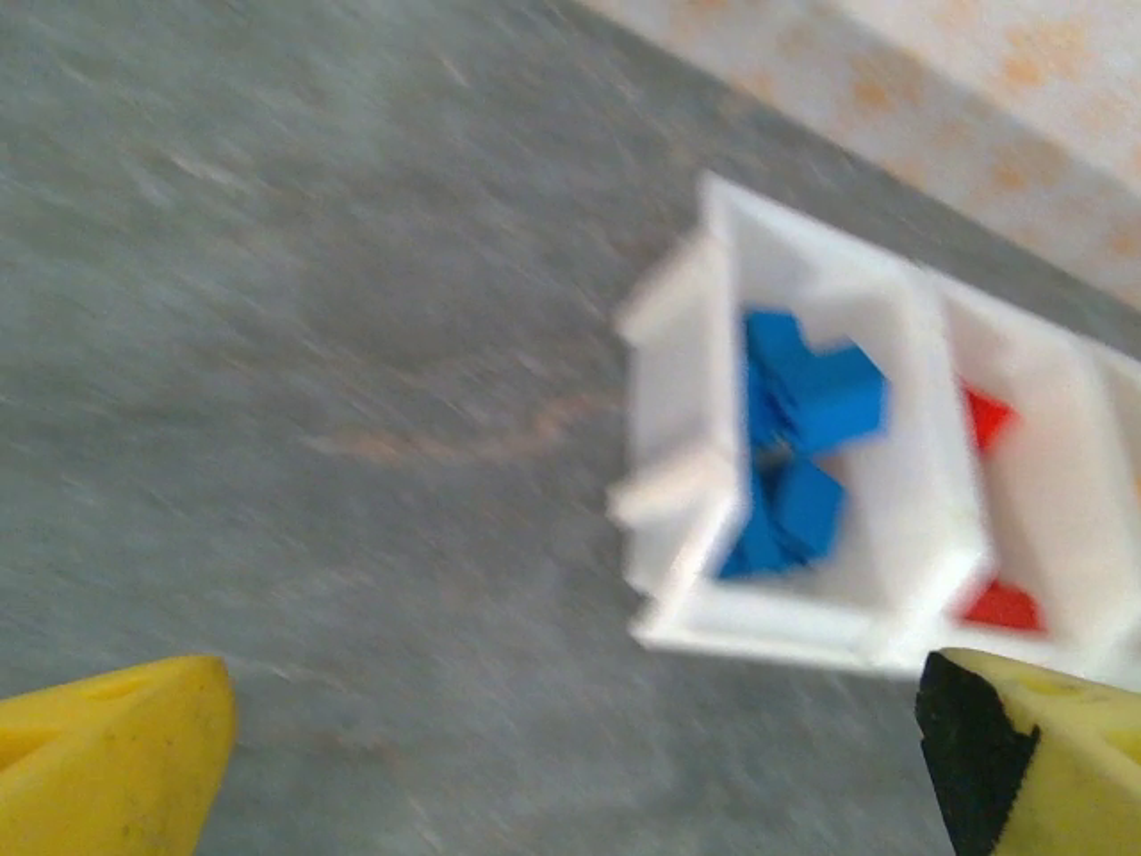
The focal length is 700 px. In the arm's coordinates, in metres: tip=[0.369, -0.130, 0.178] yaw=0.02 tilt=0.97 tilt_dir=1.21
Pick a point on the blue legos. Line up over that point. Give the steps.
Blue legos: pixel (797, 446)
Going straight down, the gripper lands at: (335, 721)
Offset right in the image: about 0.177 m
Offset up in the image: about 0.113 m
Image right, in the arm's axes = (cos(yaw), sin(yaw)) = (cos(0.02), sin(0.02)) = (1.000, 0.020)
Image up, in the arm's axes = (-sin(yaw), cos(yaw)) = (-0.020, 1.000)
Move = offset right * image right + offset up * image up = 0.177 * (1.000, 0.020) + 0.113 * (-0.020, 1.000) = (0.175, 0.117) m
Goal = tip + move = (0.369, -0.130) + (0.175, 0.117) = (0.544, -0.013) m
Length of the move = sqrt(0.175^2 + 0.117^2) = 0.211 m
Lined up before moving (within 0.02 m)? 0.211 >= 0.02, so no
